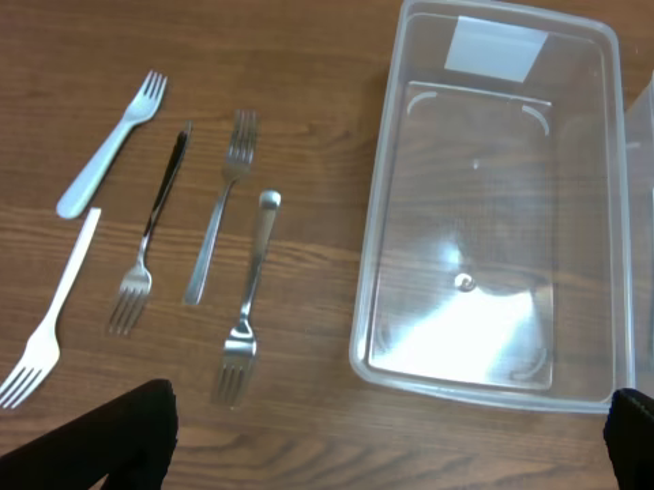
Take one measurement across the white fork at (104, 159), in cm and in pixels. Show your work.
True span: about 16.2 cm
Edge pixels: (64, 217), (163, 77)
Apparent span = sqrt((163 - 64)^2 + (217 - 77)^2) = 171 px
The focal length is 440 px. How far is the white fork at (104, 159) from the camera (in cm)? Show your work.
Distance from the camera = focal length * true span / apparent span = 440 * 16.2 / 171 = 41.7 cm
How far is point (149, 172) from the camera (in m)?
0.40
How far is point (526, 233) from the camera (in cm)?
41.5
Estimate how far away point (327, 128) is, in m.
0.43
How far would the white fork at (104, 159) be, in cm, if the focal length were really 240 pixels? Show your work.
Distance from the camera = focal length * true span / apparent span = 240 * 16.2 / 171 = 22.7 cm
